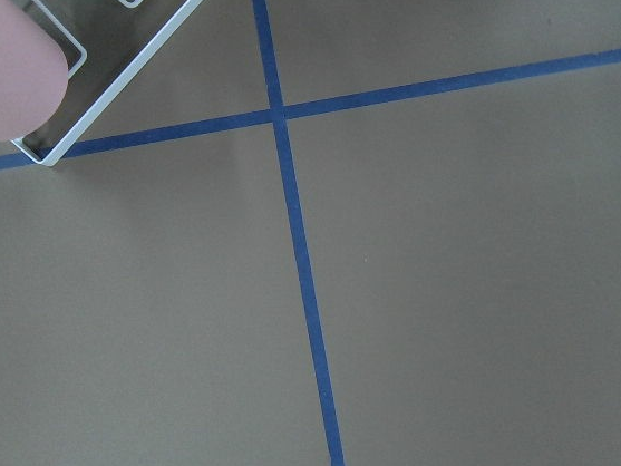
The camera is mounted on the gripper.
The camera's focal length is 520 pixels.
[request] What's the distance to the spot at (249, 282) from the camera position?
(a) 15 in
(b) 10 in
(c) 7 in
(d) 22 in
[reply] (a) 15 in
[request] Please compute the straight-line distance between the spot at (439, 322) and the spot at (171, 421).
(a) 30 in
(b) 19 in
(c) 13 in
(d) 8 in
[reply] (d) 8 in
[request] Determine the distance from the spot at (151, 35) to the spot at (341, 97).
(a) 10 in
(b) 33 in
(c) 6 in
(d) 18 in
[reply] (c) 6 in
[request] Measure the straight-line distance from the spot at (249, 282) to the spot at (153, 89).
(a) 9 in
(b) 4 in
(c) 6 in
(d) 3 in
[reply] (c) 6 in
[request] How far does the spot at (153, 89) lie from the point of view of this shot?
(a) 10 in
(b) 15 in
[reply] (b) 15 in
[request] What's the camera's distance to the spot at (372, 37)?
(a) 15 in
(b) 33 in
[reply] (a) 15 in
[request] I want to know how far the spot at (171, 421) is from the camera.
(a) 8 in
(b) 26 in
(c) 5 in
(d) 15 in
[reply] (d) 15 in
